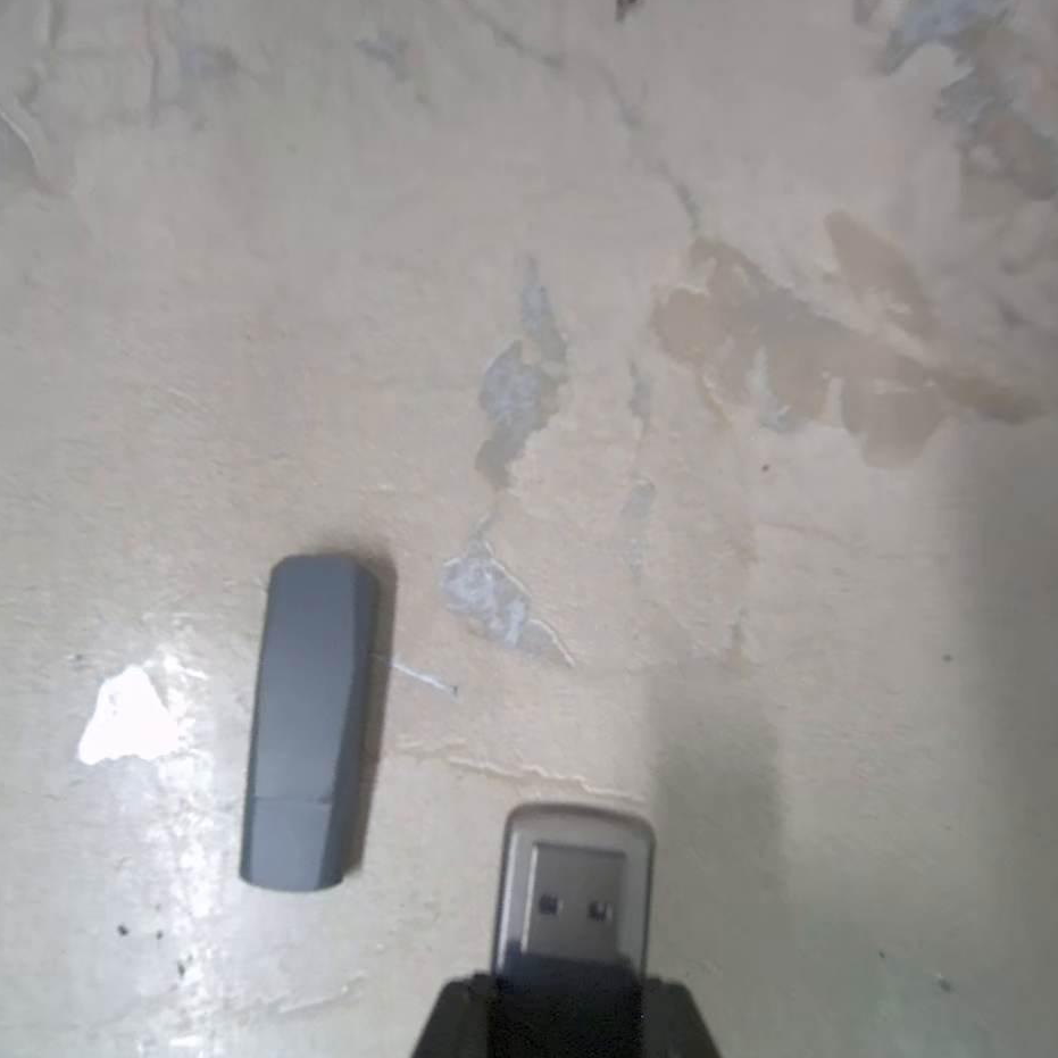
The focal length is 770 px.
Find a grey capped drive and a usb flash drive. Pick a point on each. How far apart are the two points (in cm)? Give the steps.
Grey capped drive: at (310, 726), depth ≈ 13.5 cm
Usb flash drive: at (577, 897), depth ≈ 9.5 cm
Difference across the image ≈ 4.8 cm
Depth difference = 13.5 − 9.5 = 4.0 cm
Total distance = √(difference across the image² + depth difference²) = √(4.8² + 4.0²) = 6.2 cm
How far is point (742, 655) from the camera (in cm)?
14.5
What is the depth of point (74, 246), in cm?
15.3
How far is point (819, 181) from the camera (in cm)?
15.6
